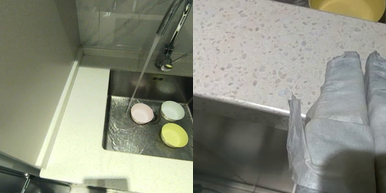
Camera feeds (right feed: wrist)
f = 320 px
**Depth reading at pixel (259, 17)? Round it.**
I'd say 28 centimeters.

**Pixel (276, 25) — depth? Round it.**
Roughly 27 centimeters from the viewpoint.

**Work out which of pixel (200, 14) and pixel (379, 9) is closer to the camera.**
Pixel (200, 14), I think.

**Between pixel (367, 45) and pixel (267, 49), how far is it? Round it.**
I get 8 centimeters.

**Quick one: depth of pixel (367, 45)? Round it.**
Pixel (367, 45) sits about 26 centimeters away.

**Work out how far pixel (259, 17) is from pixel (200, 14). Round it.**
The distance is about 5 centimeters.

